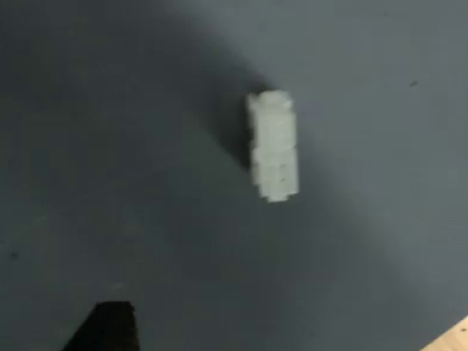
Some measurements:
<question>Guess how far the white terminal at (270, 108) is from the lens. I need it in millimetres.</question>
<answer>202 millimetres from the camera.</answer>
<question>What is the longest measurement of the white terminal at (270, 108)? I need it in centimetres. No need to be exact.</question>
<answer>It comes to about 3 centimetres.</answer>
